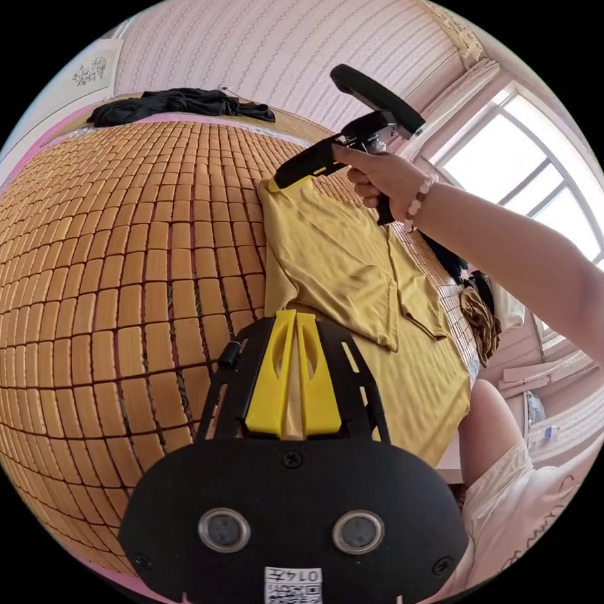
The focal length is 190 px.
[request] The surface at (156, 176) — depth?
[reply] Somewhere near 20.0 centimeters.
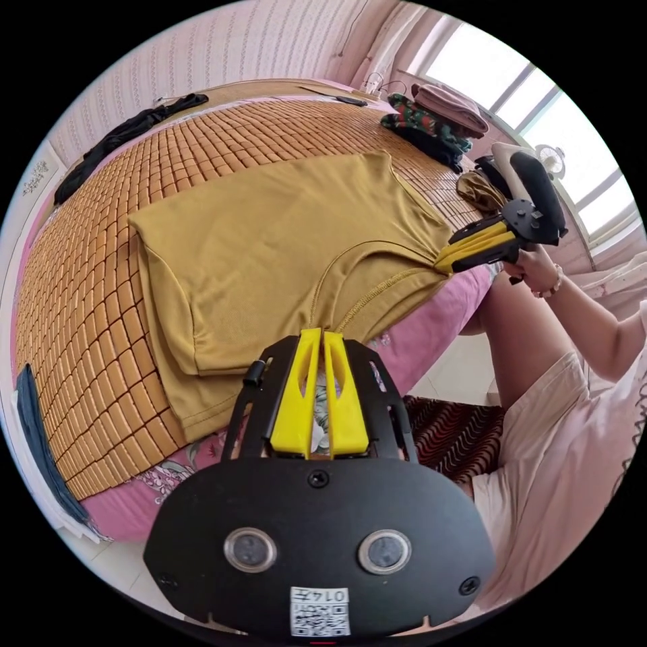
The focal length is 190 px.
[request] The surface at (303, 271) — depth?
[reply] Somewhere near 20.8 centimeters.
